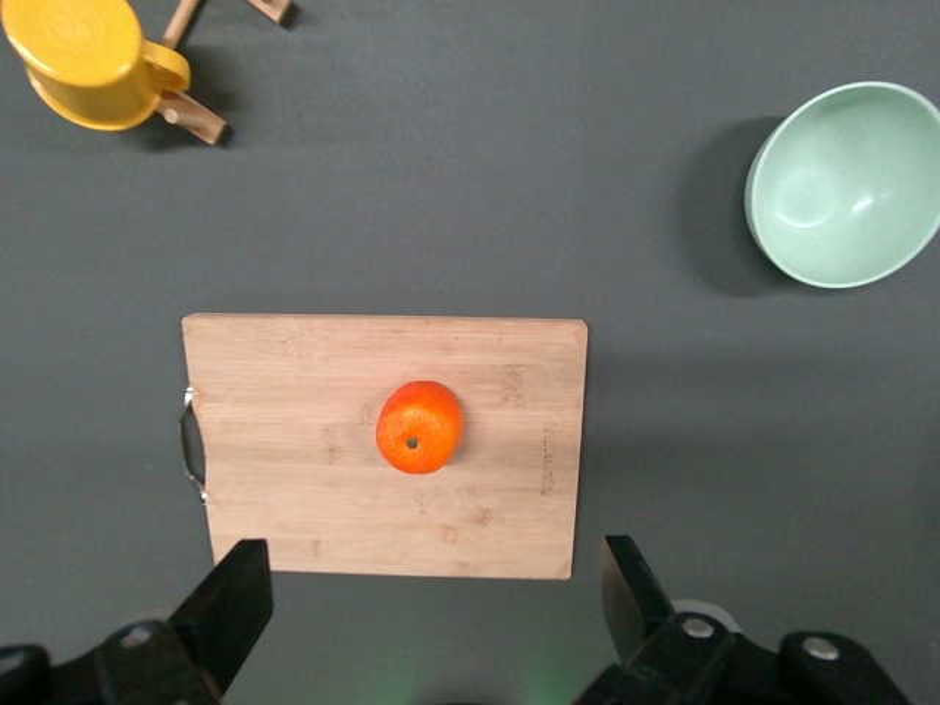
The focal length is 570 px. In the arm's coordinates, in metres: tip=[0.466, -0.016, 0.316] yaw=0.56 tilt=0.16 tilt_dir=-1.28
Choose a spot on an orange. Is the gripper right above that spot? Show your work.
Orange: at (419, 426)
Going straight down, the gripper lands at: (477, 345)
Error right in the image ≈ -0.042 m
Error up in the image ≈ -0.049 m
Image right, in the arm's axes = (cos(yaw), sin(yaw)) = (cos(0.56), sin(0.56)) = (0.847, 0.531)
Image up, in the arm's axes = (-sin(yaw), cos(yaw)) = (-0.531, 0.847)
Move = error right × image right + error up × image up = -0.042 × (0.847, 0.531) + (-0.049) × (-0.531, 0.847) = (-0.010, -0.064) m
Target = tip + move = (0.466, -0.016) + (-0.010, -0.064) = (0.456, -0.080) m
Distance to move = √((-0.010)² + (-0.064)²) = 0.065 m
Lined up (within 0.02 m)? 0.065 ≥ 0.02, so no
